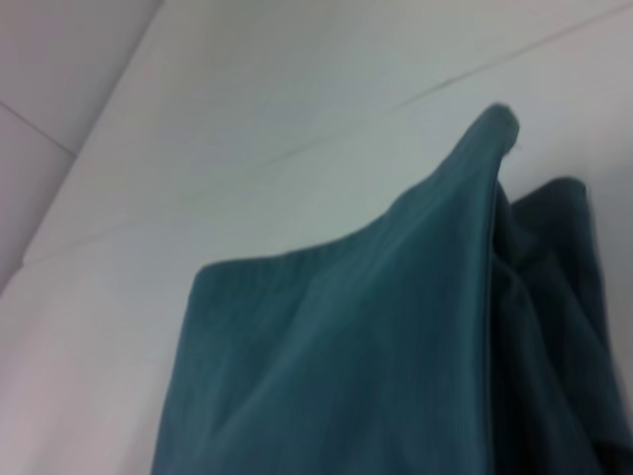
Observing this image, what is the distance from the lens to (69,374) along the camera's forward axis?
0.556m

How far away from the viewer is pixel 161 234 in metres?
0.591

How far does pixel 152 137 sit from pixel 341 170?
1.376 feet

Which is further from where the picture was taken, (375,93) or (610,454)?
(375,93)

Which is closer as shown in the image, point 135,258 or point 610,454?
point 610,454

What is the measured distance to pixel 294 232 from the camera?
43.3 centimetres

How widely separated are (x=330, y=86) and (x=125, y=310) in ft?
0.900

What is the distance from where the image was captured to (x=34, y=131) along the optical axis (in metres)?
0.965

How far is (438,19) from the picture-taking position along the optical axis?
1.505 feet

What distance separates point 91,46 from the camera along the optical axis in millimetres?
1057

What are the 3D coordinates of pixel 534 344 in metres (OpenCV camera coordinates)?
(0.086, 0.042, 0.245)

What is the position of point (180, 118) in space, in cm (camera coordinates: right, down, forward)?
(-17.4, -15.1, 74.0)

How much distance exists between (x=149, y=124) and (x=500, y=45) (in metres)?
0.550

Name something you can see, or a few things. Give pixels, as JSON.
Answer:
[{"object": "shirt", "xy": [376, 346]}]

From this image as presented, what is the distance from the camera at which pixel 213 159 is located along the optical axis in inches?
23.81

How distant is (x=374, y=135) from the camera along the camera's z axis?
0.433 meters

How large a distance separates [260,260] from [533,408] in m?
0.244

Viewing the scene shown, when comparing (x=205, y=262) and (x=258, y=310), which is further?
(x=205, y=262)
